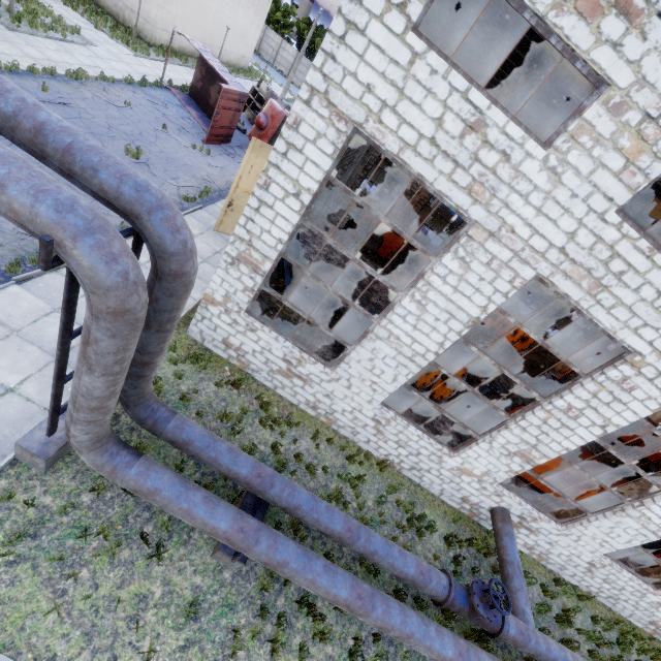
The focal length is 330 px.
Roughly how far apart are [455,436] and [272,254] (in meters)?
10.2

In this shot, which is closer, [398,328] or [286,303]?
[398,328]

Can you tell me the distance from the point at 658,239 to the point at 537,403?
20747 mm

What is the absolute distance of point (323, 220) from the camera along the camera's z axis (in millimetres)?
20172

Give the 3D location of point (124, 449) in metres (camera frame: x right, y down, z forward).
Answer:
(-3.55, 2.06, 5.70)

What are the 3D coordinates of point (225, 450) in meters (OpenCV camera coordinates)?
(-2.11, 2.42, 6.66)

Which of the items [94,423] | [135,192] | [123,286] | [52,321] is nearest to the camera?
[123,286]

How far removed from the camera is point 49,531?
5.49m

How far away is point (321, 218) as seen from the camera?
20203mm

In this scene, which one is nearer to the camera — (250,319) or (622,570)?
(250,319)

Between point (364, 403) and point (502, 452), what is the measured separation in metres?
4.08

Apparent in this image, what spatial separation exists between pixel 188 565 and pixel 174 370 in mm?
4272

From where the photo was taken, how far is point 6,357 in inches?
266

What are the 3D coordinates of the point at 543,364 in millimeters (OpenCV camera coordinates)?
(13773, 2168, 21344)

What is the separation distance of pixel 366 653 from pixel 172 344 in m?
8.43

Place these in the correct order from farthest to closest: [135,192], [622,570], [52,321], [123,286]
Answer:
[622,570], [52,321], [135,192], [123,286]

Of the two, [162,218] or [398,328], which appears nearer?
[162,218]

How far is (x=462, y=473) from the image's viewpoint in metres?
10.1

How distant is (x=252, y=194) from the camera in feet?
22.9

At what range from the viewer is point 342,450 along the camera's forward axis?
9.97 m

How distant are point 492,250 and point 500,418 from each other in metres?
11.1

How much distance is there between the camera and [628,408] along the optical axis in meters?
7.62

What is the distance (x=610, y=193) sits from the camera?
5559 mm
